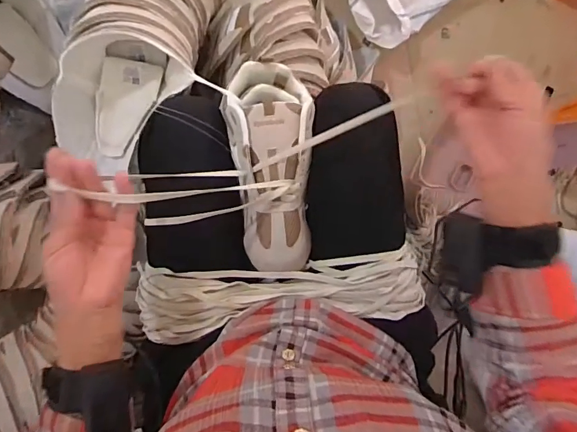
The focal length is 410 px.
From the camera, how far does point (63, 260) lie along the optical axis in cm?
34.9

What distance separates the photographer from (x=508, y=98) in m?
0.352

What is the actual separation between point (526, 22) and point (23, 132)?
1.070m

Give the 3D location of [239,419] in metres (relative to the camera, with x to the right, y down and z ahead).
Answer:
(-0.032, 0.132, 0.268)

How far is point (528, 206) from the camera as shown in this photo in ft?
1.143

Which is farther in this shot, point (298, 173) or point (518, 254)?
point (298, 173)

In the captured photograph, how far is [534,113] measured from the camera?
0.341m

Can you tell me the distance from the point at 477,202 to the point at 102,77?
0.499 metres

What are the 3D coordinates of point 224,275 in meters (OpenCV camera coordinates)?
(-0.076, 0.070, 0.487)

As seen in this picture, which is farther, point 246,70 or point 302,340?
point 246,70

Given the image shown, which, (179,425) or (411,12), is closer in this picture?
(179,425)

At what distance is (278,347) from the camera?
416 millimetres

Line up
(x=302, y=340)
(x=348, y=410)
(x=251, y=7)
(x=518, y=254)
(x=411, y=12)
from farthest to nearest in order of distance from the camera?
(x=411, y=12) > (x=251, y=7) > (x=302, y=340) > (x=518, y=254) > (x=348, y=410)

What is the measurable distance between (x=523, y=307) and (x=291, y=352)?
0.706 feet

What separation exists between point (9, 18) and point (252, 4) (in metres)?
0.504

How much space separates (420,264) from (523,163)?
0.212 metres

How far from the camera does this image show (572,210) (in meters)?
0.960

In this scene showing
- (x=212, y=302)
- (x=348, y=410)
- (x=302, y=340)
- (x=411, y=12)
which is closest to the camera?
(x=348, y=410)

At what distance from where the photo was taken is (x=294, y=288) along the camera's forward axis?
19.60 inches

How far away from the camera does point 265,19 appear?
56.4 centimetres

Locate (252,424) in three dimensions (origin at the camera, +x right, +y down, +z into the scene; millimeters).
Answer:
(-23, 135, 268)

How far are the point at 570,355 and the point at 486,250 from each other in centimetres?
10.3

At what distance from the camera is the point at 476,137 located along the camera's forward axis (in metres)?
0.373
